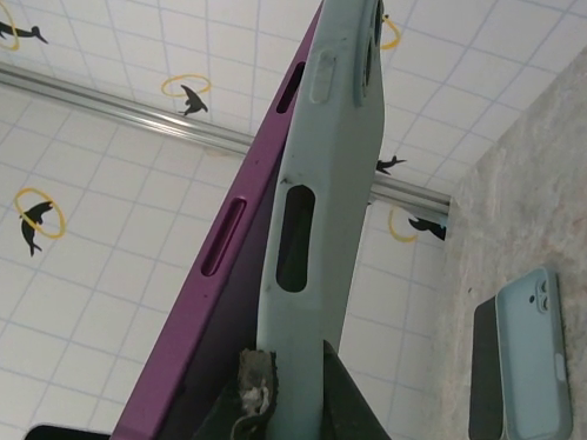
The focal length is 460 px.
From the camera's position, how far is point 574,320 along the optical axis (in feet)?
1.27

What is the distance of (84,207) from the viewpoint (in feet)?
2.54

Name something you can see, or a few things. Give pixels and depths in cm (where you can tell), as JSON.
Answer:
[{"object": "case", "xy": [534, 357], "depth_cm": 41.5}, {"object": "purple phone", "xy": [211, 304]}]

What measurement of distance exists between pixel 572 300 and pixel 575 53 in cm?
30.0

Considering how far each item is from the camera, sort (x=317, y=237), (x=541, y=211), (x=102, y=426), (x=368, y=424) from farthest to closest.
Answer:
(x=102, y=426), (x=541, y=211), (x=317, y=237), (x=368, y=424)

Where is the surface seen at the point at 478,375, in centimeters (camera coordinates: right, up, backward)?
(19.6, -16.5, -50.0)

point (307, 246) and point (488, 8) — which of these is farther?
point (488, 8)

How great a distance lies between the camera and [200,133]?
833 mm

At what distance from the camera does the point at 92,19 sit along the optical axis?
673 mm

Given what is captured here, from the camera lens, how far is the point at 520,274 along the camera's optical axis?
1.620 ft

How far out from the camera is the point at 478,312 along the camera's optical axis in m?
0.54

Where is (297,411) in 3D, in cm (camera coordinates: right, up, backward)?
(0.0, -3.0, -7.4)

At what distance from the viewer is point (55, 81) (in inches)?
32.78

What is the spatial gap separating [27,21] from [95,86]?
0.491 feet

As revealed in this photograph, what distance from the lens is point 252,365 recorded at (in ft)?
0.25

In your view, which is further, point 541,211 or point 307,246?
point 541,211

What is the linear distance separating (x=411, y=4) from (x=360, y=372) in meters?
0.53

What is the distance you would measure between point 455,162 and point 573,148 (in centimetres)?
29.5
